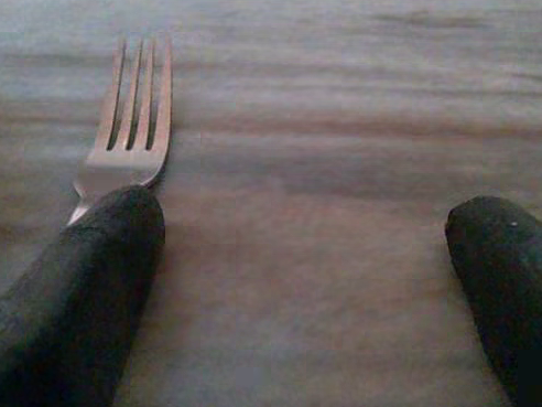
[request] how far away is the point at (434, 356) from the point at (230, 120)
Use mm. No need to be exact.
[reply] 87 mm.
[request] How far from the camera would you say the point at (502, 188) is? Use mm. No need to be exact.
[reply] 119 mm.
[request] Using depth, how far is the point at (33, 180) from the point at (231, 264)? Use mm. No need to be exact.
[reply] 65 mm.
[request] What distance separates the point at (46, 53) from the camera? Use mm. No need to be exact.
[reply] 171 mm.
[request] Guess how far the point at (512, 270) is from the lens. Use mm. No need to be exact.
[reply] 74 mm.
